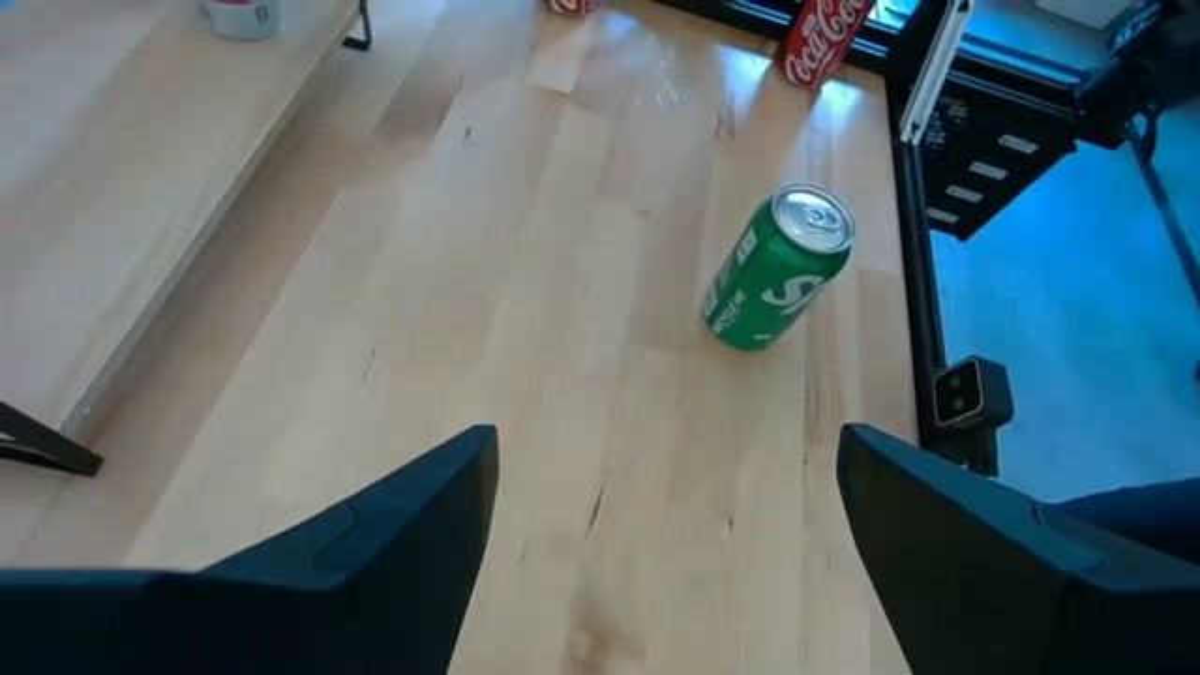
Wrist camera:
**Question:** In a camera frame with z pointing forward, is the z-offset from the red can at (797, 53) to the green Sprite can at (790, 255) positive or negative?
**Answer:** Negative.

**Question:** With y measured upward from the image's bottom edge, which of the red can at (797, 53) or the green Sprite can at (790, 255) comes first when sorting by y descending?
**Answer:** The red can.

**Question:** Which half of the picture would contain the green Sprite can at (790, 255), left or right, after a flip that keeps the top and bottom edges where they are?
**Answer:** Left.

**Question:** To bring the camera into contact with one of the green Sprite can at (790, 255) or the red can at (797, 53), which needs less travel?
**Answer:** The green Sprite can.

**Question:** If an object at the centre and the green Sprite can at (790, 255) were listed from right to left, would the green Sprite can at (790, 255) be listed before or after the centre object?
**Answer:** Before.

